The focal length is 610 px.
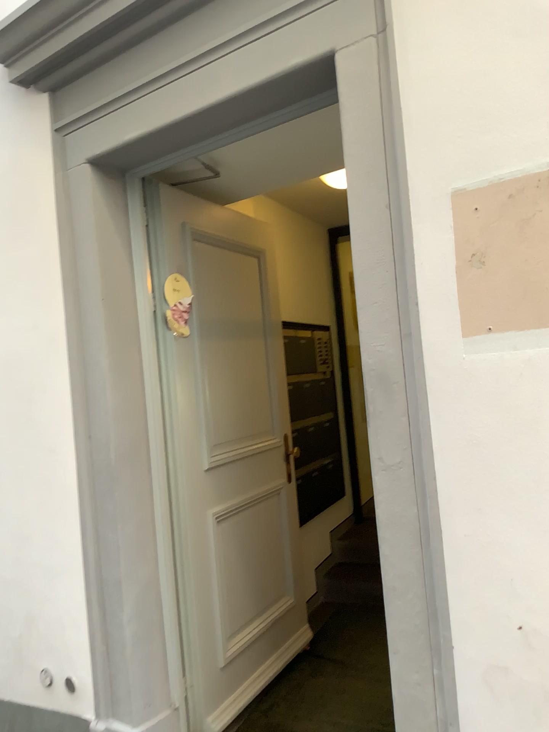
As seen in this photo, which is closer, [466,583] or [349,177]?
[466,583]

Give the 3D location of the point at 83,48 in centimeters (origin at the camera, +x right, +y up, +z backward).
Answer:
(-67, 109, -214)

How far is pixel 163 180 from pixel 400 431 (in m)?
1.59

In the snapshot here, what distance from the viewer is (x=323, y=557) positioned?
4.14 meters

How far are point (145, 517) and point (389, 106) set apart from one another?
5.46 feet

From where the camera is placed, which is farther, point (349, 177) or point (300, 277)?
point (300, 277)

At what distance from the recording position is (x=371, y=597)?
3.81 m

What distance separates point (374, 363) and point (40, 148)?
5.50ft

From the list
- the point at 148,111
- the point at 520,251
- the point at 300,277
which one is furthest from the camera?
the point at 300,277

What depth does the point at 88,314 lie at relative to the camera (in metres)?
2.28

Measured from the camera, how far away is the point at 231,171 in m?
2.66

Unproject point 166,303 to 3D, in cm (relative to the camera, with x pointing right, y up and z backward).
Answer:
(-44, 22, -248)

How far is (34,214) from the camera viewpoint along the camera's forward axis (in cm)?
245

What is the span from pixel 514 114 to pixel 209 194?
68.0 inches

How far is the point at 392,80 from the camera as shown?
1.54 m

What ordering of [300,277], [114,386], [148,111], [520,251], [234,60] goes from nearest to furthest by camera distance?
[520,251], [234,60], [148,111], [114,386], [300,277]

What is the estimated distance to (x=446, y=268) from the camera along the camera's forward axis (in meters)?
1.44

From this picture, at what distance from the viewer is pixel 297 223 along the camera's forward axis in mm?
4367

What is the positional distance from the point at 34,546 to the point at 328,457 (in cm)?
226

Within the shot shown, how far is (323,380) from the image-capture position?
431 cm

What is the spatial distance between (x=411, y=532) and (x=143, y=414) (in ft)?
3.95

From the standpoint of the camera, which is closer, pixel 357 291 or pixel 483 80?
pixel 483 80

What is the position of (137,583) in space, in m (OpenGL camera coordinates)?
(-0.51, -0.84, -2.28)
